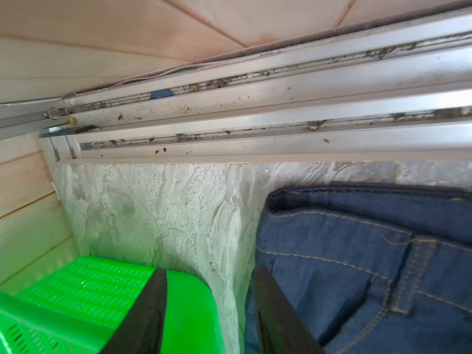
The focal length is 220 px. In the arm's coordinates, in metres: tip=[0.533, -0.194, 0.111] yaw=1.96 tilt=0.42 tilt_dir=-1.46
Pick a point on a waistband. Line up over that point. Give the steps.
Waistband: pixel (385, 199)
Where the gripper would land: (252, 181)
Offset right in the image ≈ 0.086 m
Offset up in the image ≈ 0.005 m (measured in the arm's xy plane; from this camera angle, the point appears below the landing spot)
Image right, in the arm's axes = (cos(yaw), sin(yaw)) = (cos(1.96), sin(1.96)) = (-0.379, 0.925)
Image up, in the arm's axes = (-sin(yaw), cos(yaw)) = (-0.925, -0.379)
Move = offset right × image right + offset up × image up = 0.086 × (-0.379, 0.925) + 0.005 × (-0.925, -0.379) = (-0.037, 0.078) m
Goal = tip + move = (0.533, -0.194) + (-0.037, 0.078) = (0.496, -0.116) m
Distance to move = √((-0.037)² + 0.078²) = 0.086 m
Already lined up (within 0.02 m)? 0.086 ≥ 0.02, so no
